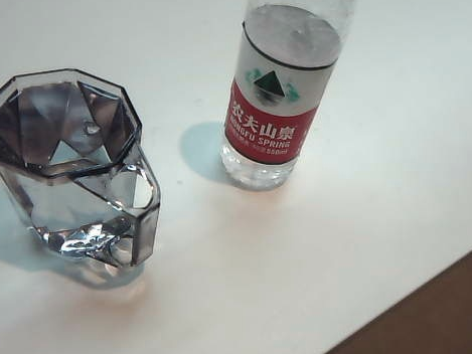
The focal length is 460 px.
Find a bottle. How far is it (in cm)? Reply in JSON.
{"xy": [299, 9], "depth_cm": 26.3}
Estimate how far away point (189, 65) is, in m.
0.445
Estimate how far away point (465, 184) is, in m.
0.434
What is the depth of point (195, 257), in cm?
32.9
